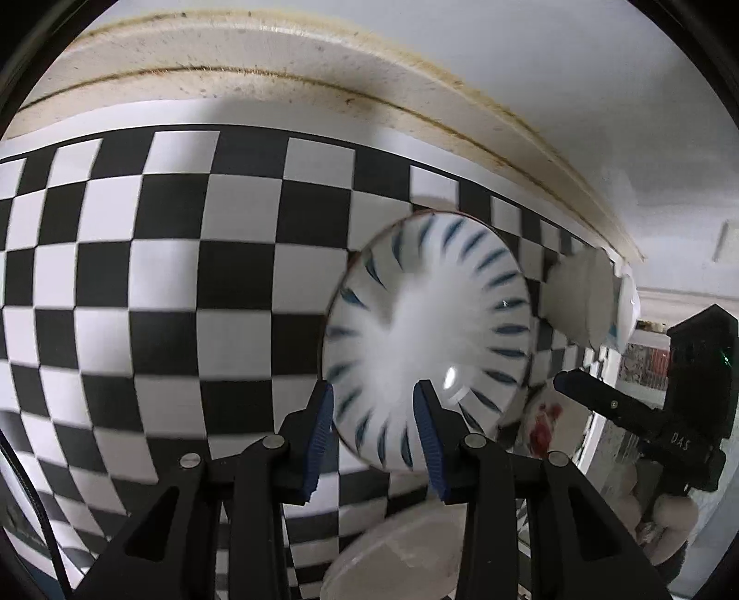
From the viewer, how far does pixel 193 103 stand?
0.405 ft

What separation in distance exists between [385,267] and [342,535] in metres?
0.256

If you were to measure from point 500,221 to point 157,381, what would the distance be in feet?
1.054

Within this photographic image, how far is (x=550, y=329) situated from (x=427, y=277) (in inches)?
9.12

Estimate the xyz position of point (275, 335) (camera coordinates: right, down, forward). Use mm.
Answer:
(-61, 15, 171)

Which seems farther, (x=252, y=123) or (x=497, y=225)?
(x=497, y=225)

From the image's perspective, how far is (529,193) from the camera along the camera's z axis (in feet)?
0.907

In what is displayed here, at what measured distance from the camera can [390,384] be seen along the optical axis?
0.671 ft

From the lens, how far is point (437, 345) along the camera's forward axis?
22.1 centimetres

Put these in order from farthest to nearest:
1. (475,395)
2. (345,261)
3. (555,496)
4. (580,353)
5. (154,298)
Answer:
(580,353) > (475,395) > (345,261) > (154,298) > (555,496)

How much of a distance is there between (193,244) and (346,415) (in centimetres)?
15.1

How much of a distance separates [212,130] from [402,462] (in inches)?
11.26

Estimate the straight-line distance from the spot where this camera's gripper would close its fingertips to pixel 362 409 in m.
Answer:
0.072

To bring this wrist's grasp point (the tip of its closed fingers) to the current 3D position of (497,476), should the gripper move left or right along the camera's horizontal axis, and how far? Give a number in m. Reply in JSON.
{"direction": "right", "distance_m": 0.029}

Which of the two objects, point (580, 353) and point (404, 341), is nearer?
point (404, 341)

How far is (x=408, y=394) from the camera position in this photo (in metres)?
0.214

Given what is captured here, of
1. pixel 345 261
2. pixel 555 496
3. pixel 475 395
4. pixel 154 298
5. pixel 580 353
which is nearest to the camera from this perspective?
pixel 555 496

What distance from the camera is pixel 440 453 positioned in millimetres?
66

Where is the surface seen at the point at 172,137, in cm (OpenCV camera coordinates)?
(-12.9, -11.3, 12.2)

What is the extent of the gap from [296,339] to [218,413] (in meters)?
0.075

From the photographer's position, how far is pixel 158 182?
0.124 metres

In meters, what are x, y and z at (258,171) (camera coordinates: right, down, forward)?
(-0.072, -0.090, 0.154)

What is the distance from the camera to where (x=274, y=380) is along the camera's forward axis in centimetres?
17.3

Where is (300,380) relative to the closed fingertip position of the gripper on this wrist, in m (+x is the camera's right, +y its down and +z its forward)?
(-0.047, 0.011, 0.050)

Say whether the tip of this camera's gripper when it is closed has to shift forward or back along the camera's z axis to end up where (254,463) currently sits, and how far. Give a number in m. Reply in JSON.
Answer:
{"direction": "back", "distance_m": 0.067}

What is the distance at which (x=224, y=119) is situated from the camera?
0.137 metres
